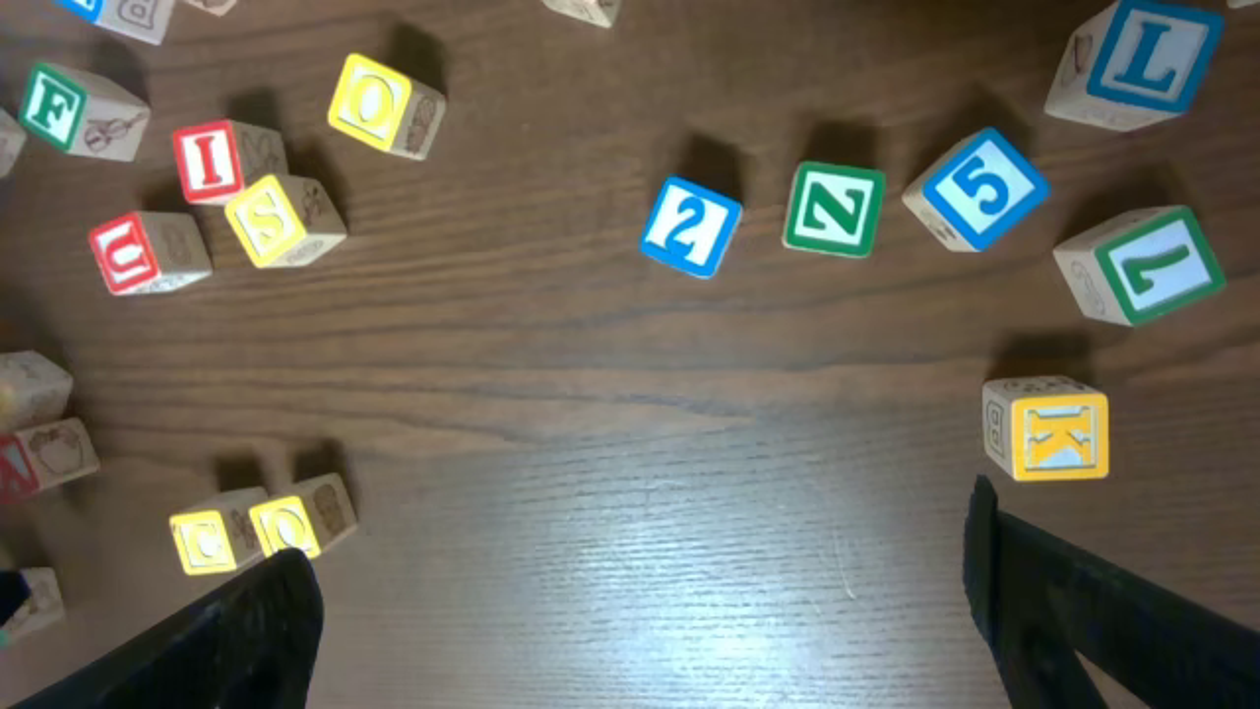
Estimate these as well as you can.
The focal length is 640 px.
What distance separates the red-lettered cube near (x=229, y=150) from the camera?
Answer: Roughly 26.4 centimeters
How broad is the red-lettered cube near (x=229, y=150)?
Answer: Roughly 2.9 centimeters
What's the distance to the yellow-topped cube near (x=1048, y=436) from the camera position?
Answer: Roughly 22.1 centimeters
